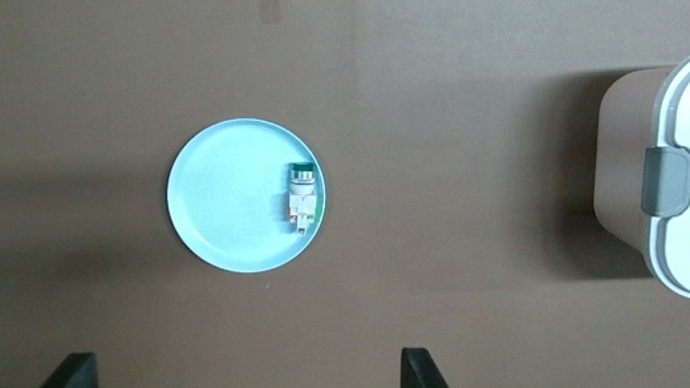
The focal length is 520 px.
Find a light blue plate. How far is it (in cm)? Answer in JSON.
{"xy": [228, 182], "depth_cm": 61.3}
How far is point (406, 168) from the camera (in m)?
0.613
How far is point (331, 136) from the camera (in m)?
0.606
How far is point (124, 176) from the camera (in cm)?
61.4
